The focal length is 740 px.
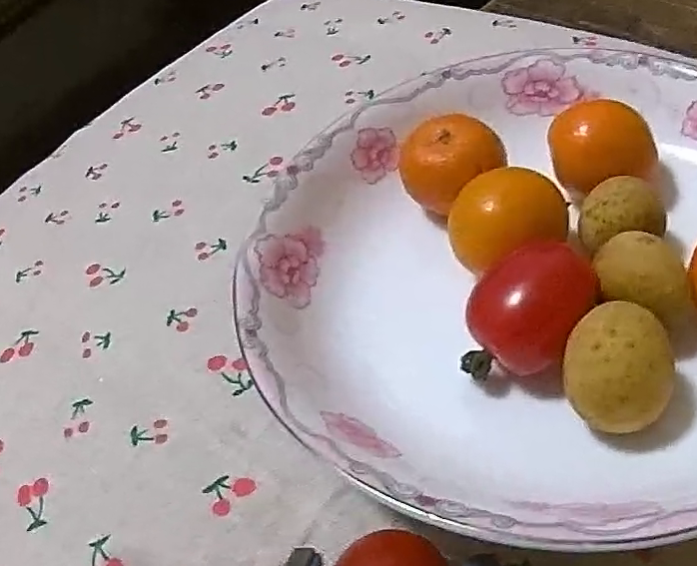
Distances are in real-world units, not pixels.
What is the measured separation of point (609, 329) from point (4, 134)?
0.34 metres

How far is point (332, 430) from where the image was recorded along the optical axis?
17.3 cm

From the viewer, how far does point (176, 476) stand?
20.9cm

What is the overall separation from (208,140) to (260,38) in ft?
0.30

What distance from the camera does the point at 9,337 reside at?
0.882 ft

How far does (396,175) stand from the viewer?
0.835 feet

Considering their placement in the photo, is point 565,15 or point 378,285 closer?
point 378,285

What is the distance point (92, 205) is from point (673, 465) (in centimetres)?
25.5

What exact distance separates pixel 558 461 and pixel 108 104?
0.35m

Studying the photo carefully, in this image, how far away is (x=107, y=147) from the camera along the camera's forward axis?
34.5 cm

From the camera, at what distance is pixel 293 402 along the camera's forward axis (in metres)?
0.18

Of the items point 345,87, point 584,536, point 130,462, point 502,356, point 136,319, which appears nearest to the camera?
point 584,536

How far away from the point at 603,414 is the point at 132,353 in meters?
0.16

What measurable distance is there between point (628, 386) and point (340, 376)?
77 mm

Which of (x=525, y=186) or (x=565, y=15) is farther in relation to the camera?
(x=565, y=15)

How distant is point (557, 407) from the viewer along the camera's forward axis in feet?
0.61

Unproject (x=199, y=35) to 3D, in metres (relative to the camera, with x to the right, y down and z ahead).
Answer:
(-0.098, -0.165, 0.466)

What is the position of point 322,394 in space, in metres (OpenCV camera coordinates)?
(-0.007, 0.028, 0.188)

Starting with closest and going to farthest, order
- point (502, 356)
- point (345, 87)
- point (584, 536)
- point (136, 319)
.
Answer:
point (584, 536) < point (502, 356) < point (136, 319) < point (345, 87)

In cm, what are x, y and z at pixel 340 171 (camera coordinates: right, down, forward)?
(-0.3, -3.7, 24.6)

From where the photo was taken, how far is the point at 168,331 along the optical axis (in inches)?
9.83

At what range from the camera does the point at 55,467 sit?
222mm

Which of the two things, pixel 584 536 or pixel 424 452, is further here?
pixel 424 452
